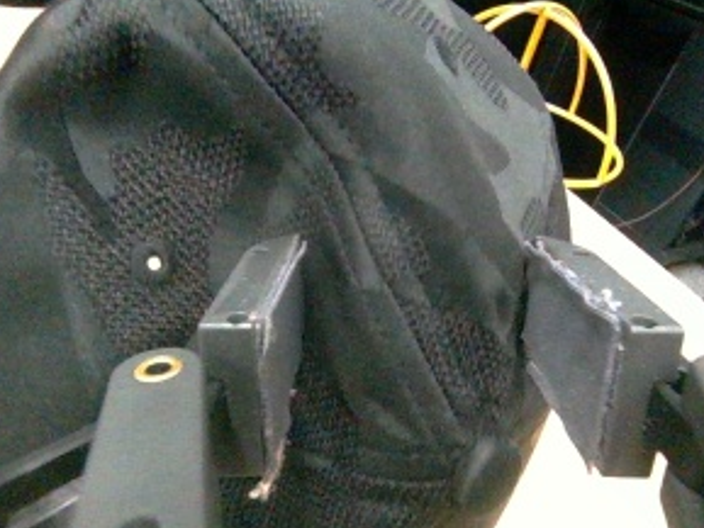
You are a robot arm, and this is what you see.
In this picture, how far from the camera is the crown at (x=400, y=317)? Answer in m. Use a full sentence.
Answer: In camera coordinates, the crown at (x=400, y=317) has a depth of 0.113 meters.
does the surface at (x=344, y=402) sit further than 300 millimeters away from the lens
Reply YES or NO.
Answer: NO.
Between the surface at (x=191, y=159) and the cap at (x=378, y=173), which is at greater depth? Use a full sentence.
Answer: Comparing how far the surface at (x=191, y=159) and the cap at (x=378, y=173) are from the camera, the farther is the cap at (x=378, y=173).
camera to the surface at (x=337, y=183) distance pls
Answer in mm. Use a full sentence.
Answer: The z-distance from the camera to the surface at (x=337, y=183) is 113 millimeters.
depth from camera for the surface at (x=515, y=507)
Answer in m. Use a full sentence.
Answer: In this image, the depth of the surface at (x=515, y=507) is roughly 0.338 meters.
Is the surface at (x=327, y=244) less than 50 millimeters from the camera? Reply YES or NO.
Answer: NO.
